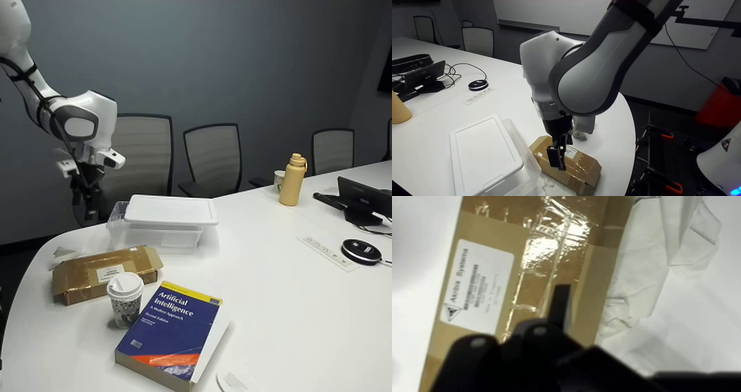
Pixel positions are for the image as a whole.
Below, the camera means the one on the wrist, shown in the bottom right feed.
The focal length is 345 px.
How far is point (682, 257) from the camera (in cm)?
37.0
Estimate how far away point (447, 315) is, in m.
0.30
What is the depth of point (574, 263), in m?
0.30
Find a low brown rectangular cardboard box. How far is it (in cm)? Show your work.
Location: (534, 253)
Endpoints: (448, 257), (605, 297)
Apparent span = √((605 - 448)² + (297 - 257)²) = 162 px
True span ≈ 14.4 cm
Distance from the camera = focal length · true span / apparent span = 345 · 14.4 / 162 = 30.7 cm
